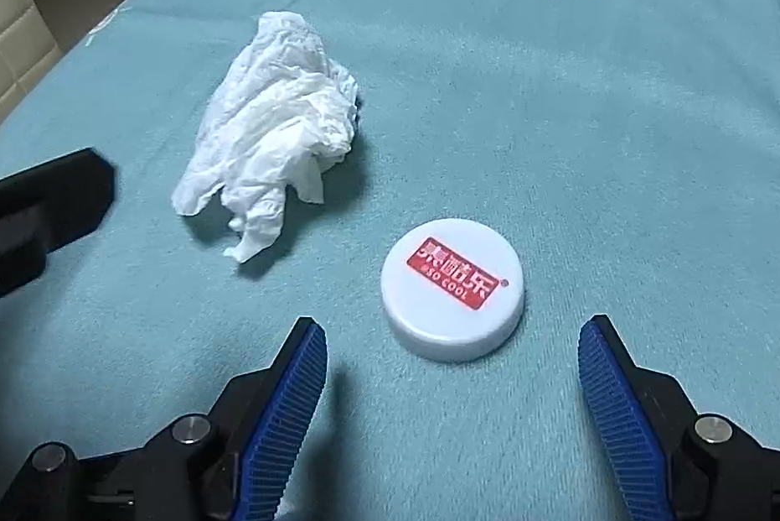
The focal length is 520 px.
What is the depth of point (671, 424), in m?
0.073
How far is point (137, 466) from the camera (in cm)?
6.1
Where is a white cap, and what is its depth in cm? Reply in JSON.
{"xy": [451, 282], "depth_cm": 13.5}
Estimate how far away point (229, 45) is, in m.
0.221
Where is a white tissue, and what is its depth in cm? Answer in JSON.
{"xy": [279, 119], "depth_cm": 14.8}
